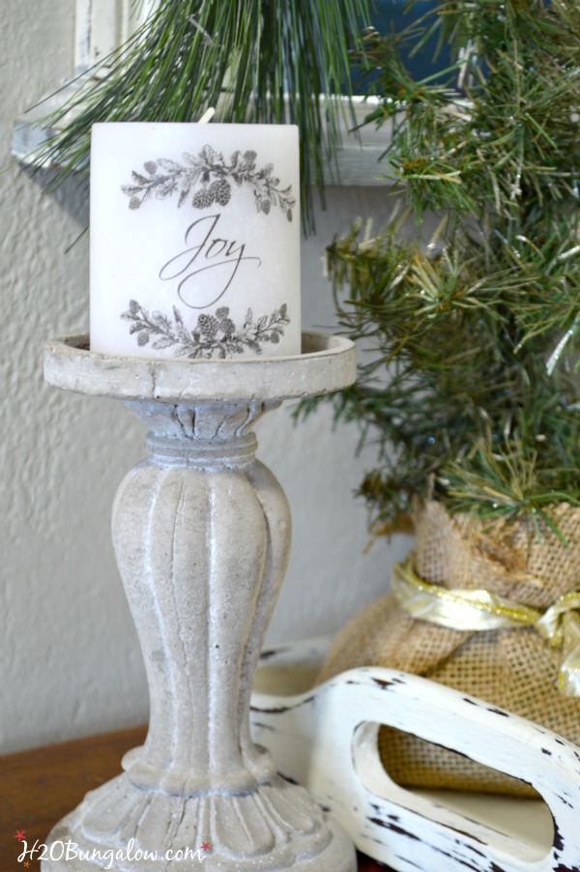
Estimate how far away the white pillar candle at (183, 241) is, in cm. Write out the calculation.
Edges: (194, 123), (194, 359)
Actual span ≈ 8.2 cm
Span in the image = 359 − 123 = 236 px
Focal length ≈ 1980 px
Depth = focal length × actual span ÷ span in the image = 1980 × 8.2 ÷ 236 = 68.8 cm
